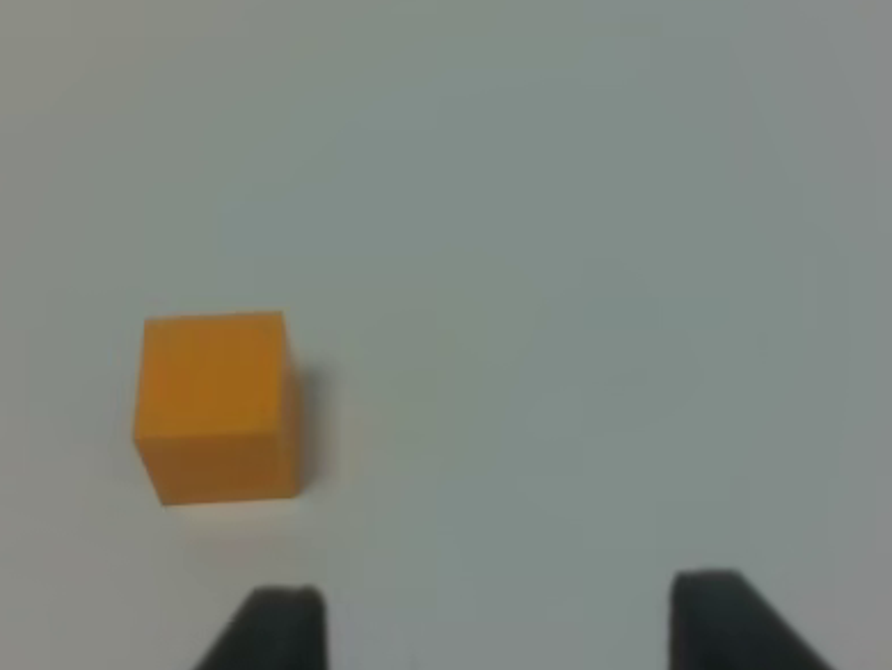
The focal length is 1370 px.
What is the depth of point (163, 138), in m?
0.496
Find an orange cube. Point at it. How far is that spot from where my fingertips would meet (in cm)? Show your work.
Where the fingertips would meet: at (485, 655), depth ≈ 12.0 cm
Orange cube: at (220, 403), depth ≈ 37.5 cm
Forward = object depth − fingertip depth = 37.5 − 12.0 = 25.5 cm
Right of the fingertips ≈ -6.2 cm
Down from the fingertips ≈ -0.3 cm
Total distance = √(forward² + right² + down²) = √(25.5² + (-6.2)² + (-0.3)²) = 26.2 cm
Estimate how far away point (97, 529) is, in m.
0.398
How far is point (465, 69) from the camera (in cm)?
51.2
